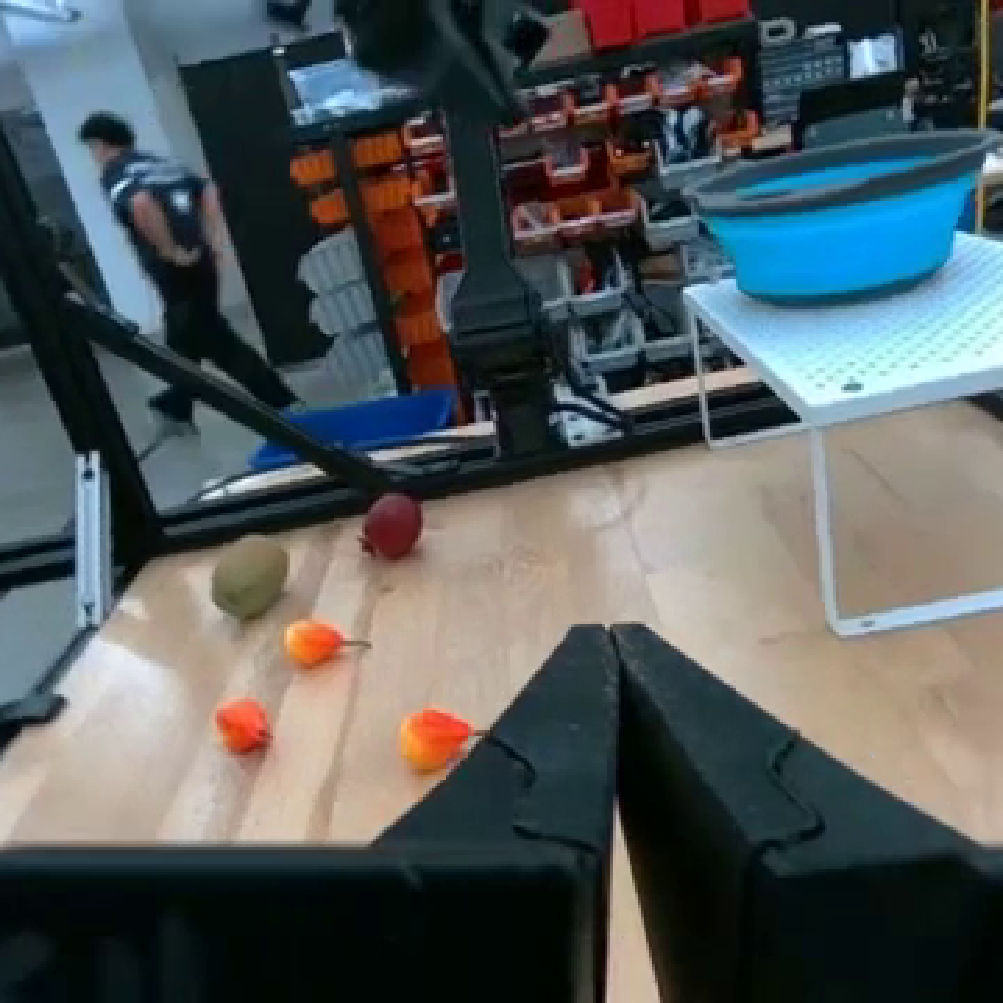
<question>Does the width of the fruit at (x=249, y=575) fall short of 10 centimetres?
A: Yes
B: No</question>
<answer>A</answer>
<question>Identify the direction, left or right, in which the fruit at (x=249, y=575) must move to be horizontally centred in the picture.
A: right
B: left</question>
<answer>A</answer>
